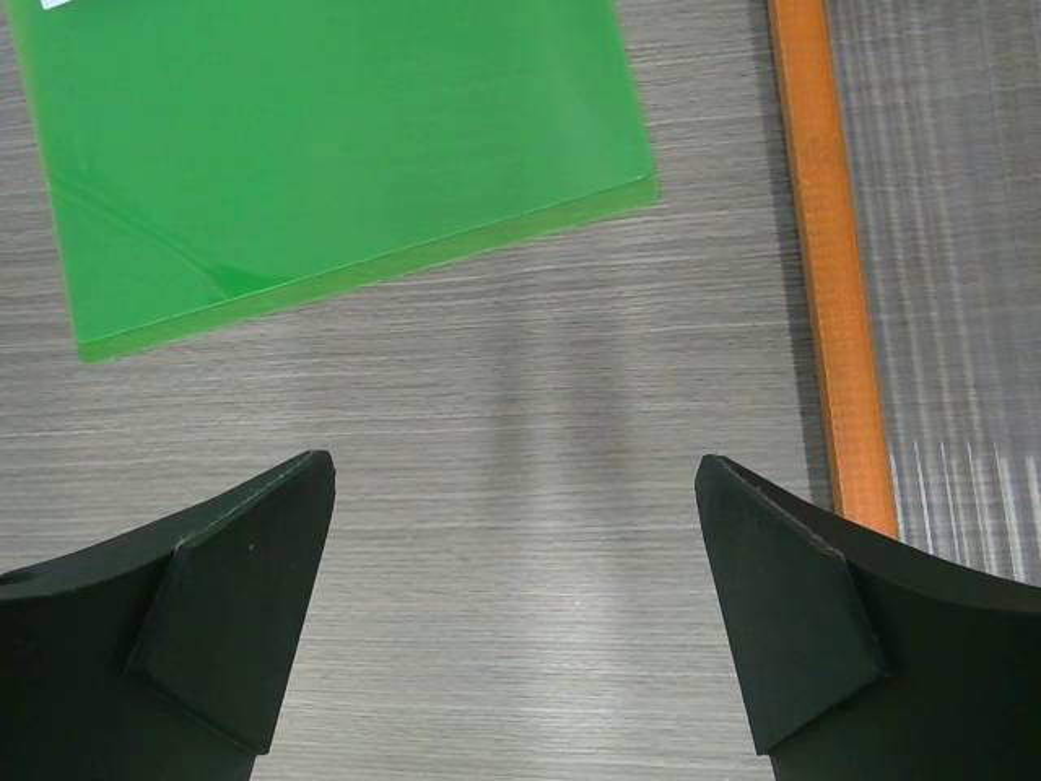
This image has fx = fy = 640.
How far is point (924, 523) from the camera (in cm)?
26.5
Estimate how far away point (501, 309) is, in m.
0.301
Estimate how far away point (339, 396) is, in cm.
31.1
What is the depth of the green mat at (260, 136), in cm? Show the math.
True span ≈ 31.4 cm
Edges: (46, 181), (626, 60)
Apparent span = √((626 − 46)² + (181 − 60)²) = 592 px
Depth = focal length × true span / apparent span = 640 × 31.4 / 592 = 33.9 cm
